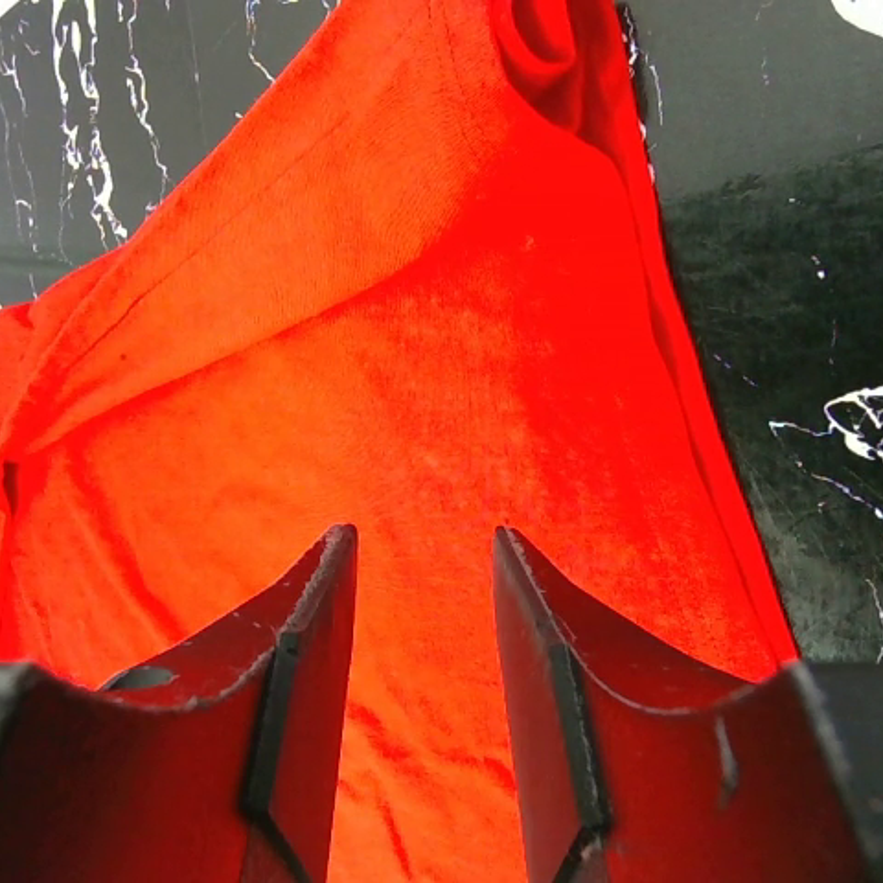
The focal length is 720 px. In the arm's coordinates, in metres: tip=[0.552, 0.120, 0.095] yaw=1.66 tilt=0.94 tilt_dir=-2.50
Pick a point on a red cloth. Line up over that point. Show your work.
Red cloth: pixel (396, 321)
Going straight down, the gripper lands at: (582, 490)
Gap right in the picture ~ -0.067 m
Gap up in the picture ~ 0.052 m
Picture right, in the arm's axes = (cos(yaw), sin(yaw)) = (cos(1.66), sin(1.66)) = (-0.089, 0.996)
Picture up, in the arm's axes = (-sin(yaw), cos(yaw)) = (-0.996, -0.089)
Move = gap right * picture right + gap up * picture up = -0.067 * (-0.089, 0.996) + 0.052 * (-0.996, -0.089) = (-0.046, -0.071) m
Goal = tip + move = (0.552, 0.120) + (-0.046, -0.071) = (0.506, 0.049) m
Length of the move = sqrt((-0.046)**2 + (-0.071)**2) = 0.085 m
Lined up before the move (within 0.02 m)? 0.085 >= 0.02, so no
